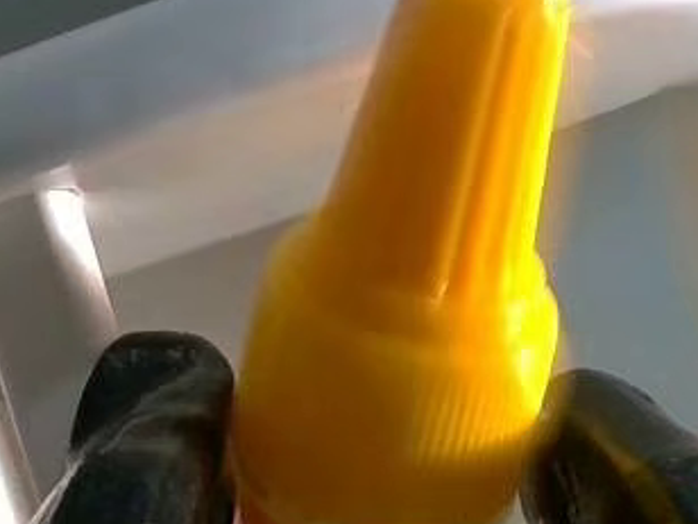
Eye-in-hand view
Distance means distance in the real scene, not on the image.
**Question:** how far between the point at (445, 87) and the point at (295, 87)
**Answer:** 1.9 centimeters

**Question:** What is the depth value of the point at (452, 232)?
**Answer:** 7.3 centimeters

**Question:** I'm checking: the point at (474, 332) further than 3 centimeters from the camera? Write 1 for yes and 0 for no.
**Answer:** 1

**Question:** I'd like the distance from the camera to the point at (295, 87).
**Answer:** 8.6 centimeters

